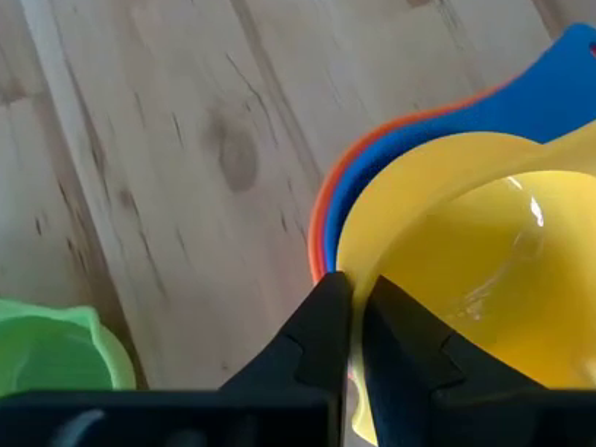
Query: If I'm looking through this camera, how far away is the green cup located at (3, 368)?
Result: Maybe 7.0 inches.
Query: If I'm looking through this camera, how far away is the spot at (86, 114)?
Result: Maybe 8.1 inches.
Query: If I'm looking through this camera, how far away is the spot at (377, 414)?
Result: Maybe 3.4 inches.
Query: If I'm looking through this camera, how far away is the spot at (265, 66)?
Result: Maybe 8.3 inches.
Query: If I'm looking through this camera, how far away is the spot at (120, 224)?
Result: Maybe 7.9 inches.
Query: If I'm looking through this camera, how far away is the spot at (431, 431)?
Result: Maybe 2.4 inches.
